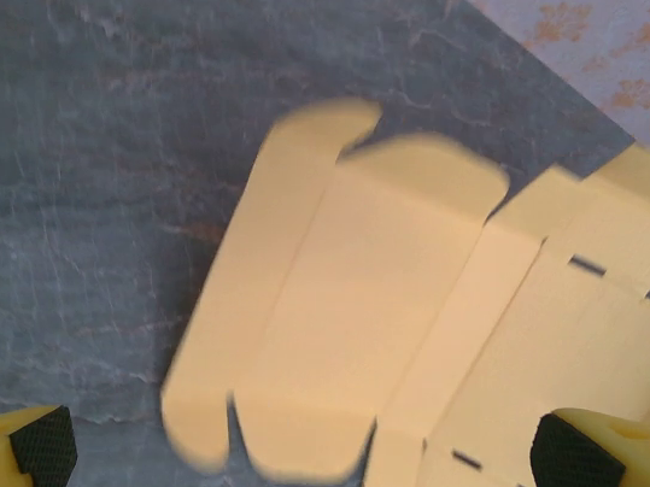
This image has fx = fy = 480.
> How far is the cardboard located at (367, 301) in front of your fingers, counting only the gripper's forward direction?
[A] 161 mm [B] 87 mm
[A] 161 mm
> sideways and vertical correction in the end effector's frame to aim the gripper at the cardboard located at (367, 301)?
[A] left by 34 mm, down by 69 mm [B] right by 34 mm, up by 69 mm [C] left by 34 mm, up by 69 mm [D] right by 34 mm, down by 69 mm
[D] right by 34 mm, down by 69 mm
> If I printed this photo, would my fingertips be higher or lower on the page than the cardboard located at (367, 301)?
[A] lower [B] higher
[A] lower
